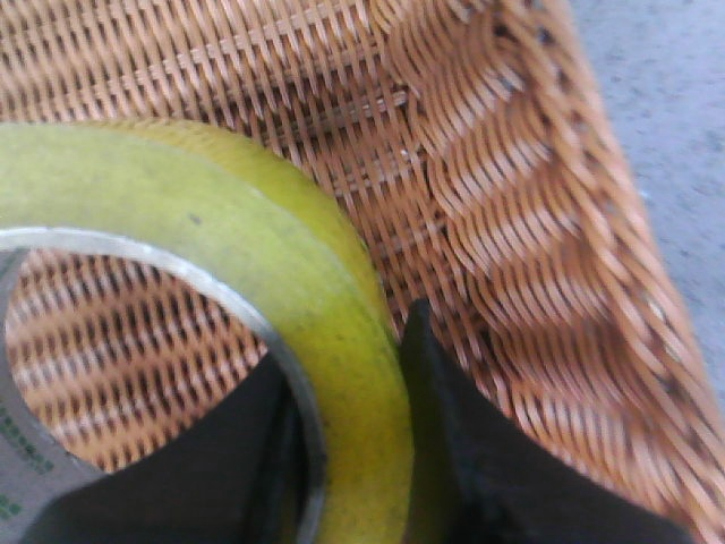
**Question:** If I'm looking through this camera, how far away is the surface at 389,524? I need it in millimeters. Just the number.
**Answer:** 104

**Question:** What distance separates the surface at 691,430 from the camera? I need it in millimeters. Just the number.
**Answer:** 131

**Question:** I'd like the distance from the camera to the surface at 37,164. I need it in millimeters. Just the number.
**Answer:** 82

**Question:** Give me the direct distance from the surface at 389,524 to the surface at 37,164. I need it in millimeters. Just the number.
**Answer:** 85

